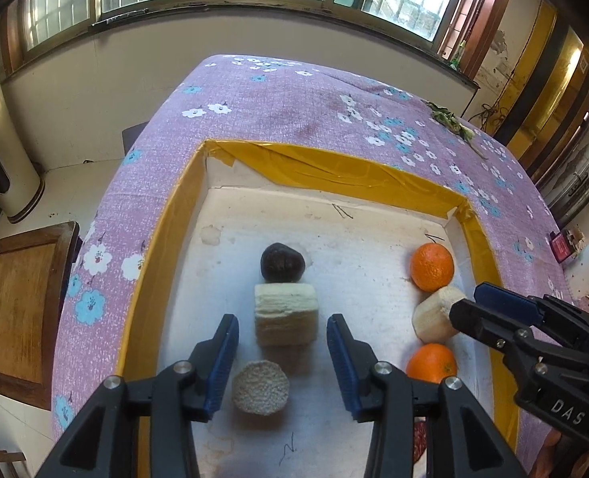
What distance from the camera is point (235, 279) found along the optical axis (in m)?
0.14

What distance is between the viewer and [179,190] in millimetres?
124

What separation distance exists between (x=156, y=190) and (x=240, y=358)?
133mm

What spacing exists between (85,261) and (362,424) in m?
0.20

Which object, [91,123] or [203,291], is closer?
[203,291]

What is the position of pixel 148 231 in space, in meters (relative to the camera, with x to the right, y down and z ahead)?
(-0.096, -0.007, 0.142)

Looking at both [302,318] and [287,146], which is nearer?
[302,318]

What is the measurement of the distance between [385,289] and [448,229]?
10.9 cm

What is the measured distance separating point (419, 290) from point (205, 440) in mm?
172

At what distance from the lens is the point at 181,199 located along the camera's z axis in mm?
129

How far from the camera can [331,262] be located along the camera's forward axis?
0.16 m

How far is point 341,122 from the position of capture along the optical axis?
11.07 inches

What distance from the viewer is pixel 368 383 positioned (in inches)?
2.75

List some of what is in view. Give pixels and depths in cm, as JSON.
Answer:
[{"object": "bigger pale block", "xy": [285, 315], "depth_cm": 10.8}, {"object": "dark plum", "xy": [283, 262], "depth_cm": 13.5}, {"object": "tray", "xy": [157, 261], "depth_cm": 10.4}, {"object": "round pale chunk", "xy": [260, 386], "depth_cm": 9.8}]

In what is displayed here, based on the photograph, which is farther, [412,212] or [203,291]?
[412,212]

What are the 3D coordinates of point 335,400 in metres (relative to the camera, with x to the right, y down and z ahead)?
(0.024, 0.089, 0.114)

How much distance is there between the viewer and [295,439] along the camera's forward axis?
9.8 cm

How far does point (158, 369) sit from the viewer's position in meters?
0.10
